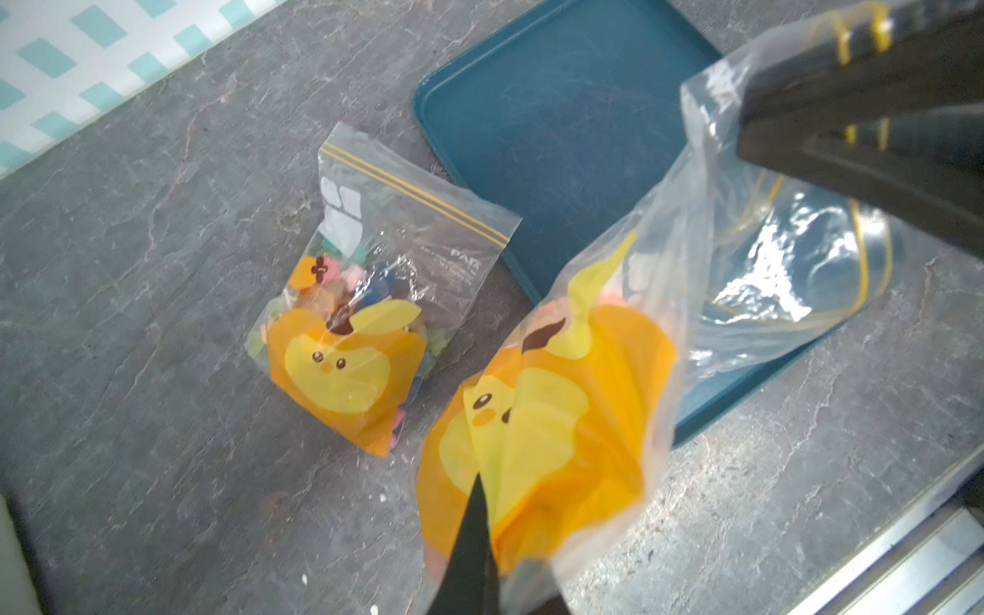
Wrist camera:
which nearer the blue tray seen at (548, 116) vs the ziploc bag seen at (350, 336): The ziploc bag.
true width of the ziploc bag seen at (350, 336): 14.1 centimetres.
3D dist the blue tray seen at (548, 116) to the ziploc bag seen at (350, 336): 26.0 centimetres.
